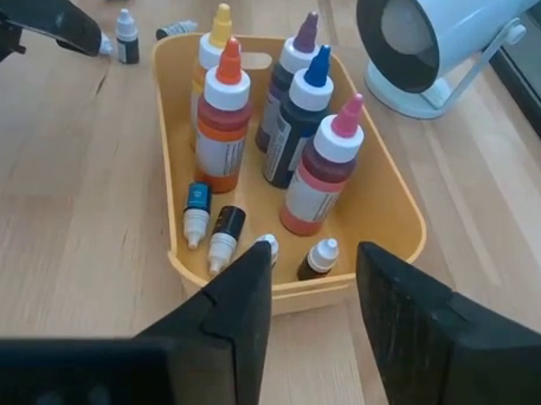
Q1. Is the orange tray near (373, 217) left or right of the gripper, and by how much?
Options: right 5cm | left 5cm
A1. right 5cm

Q2. Is the small dark food coloring bottle near (319, 262) found on the right side of the jaws from the camera's view?
Options: Yes | No
A2. Yes

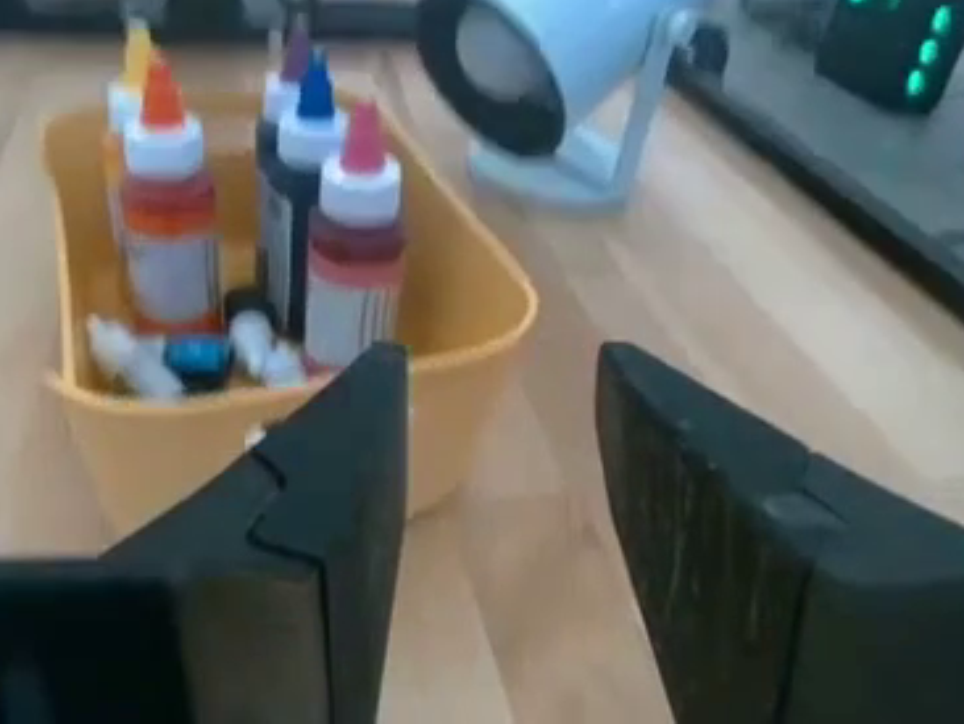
Q3. Is the small food coloring bottle near (167, 196) left or right of the gripper, and by how much?
Options: right 11cm | left 11cm
A3. left 11cm

Q4. Is the blue bottle near (314, 122) found on the right side of the jaws from the camera's view?
Options: No | Yes
A4. No

